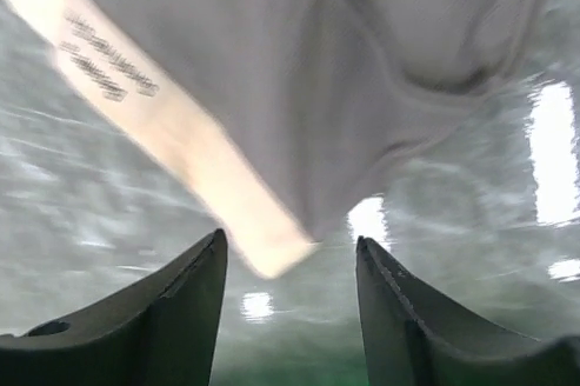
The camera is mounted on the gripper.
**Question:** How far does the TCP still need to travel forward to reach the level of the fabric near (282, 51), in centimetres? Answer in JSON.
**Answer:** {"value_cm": 10.2}

